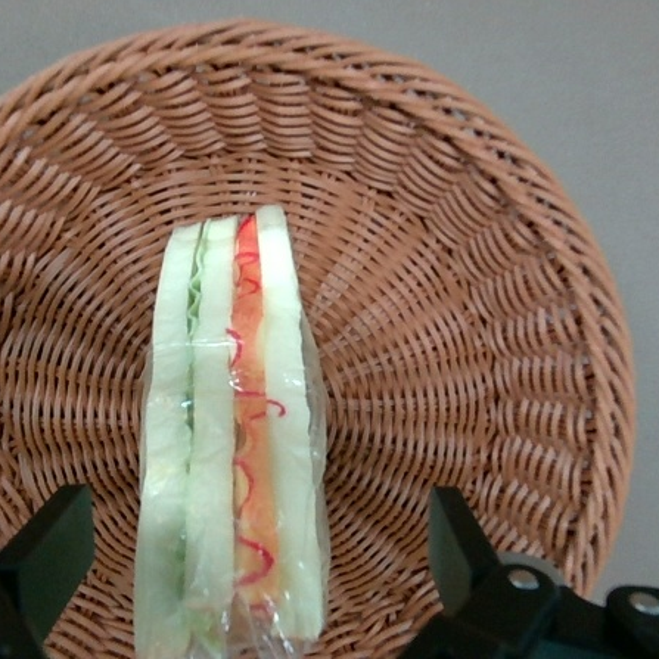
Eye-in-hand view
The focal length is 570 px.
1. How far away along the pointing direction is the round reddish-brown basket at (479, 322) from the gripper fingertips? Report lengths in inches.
~3.6in
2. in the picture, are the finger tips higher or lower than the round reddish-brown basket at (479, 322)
Lower
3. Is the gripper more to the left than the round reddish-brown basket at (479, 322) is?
Yep
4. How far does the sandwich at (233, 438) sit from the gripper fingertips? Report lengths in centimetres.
~2.0cm
